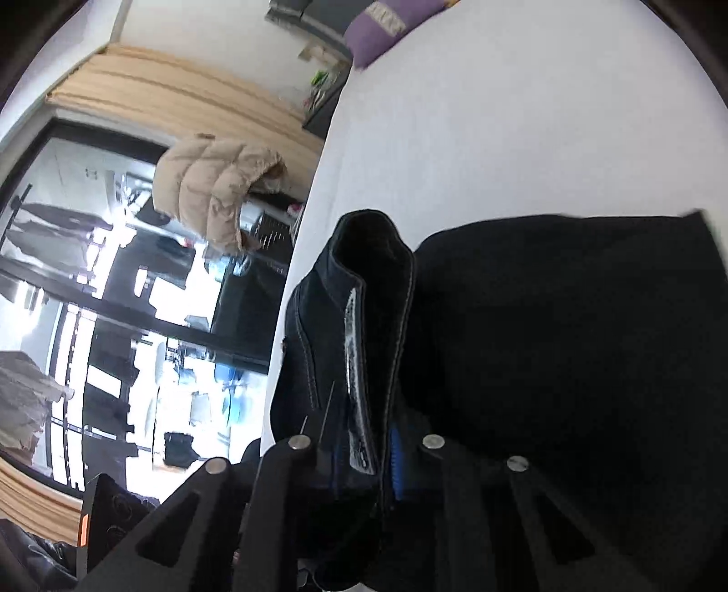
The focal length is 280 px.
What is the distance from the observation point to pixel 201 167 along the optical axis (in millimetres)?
908

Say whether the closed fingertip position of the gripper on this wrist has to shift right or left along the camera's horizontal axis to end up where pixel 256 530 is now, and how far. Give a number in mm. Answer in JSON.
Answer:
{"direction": "left", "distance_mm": 25}

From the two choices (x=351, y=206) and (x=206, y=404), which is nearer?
(x=351, y=206)

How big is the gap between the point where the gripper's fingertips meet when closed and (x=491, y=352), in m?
0.07

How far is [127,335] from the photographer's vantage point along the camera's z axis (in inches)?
68.53

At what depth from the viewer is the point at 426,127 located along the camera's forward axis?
0.884 feet

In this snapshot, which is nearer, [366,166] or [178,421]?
[366,166]

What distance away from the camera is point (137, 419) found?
65.73 inches

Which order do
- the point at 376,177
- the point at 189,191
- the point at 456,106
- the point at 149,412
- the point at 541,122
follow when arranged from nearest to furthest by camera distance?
the point at 541,122
the point at 456,106
the point at 376,177
the point at 189,191
the point at 149,412

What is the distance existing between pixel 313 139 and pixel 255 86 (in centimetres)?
58.8

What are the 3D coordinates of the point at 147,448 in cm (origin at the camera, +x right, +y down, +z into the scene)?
(-183.5, 117.3, 165.6)

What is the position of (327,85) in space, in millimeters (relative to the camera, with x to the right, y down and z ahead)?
(-180, -1214, 1135)

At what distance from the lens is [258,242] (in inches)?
51.94

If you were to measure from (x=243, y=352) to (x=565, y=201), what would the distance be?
4.554 feet

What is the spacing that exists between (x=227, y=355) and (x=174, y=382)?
1.27 m

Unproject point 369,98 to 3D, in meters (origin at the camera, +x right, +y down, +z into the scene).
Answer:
(0.018, -0.452, 0.466)

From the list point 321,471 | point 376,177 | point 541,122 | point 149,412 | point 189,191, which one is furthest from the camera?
point 149,412

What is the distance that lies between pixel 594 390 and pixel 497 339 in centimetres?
5.6

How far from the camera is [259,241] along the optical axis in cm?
131.9

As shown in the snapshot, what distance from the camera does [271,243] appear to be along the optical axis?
1.47m

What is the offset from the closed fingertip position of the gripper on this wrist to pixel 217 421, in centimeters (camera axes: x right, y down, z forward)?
(-133.0, 97.9, 207.5)

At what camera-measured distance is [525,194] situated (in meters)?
0.15

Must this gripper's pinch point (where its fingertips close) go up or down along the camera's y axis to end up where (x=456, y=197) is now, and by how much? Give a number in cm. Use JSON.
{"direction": "up", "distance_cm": 13.0}

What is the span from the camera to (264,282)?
1616 mm

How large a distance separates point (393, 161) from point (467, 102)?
0.12m

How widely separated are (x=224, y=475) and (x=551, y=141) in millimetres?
261

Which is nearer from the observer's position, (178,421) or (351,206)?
(351,206)
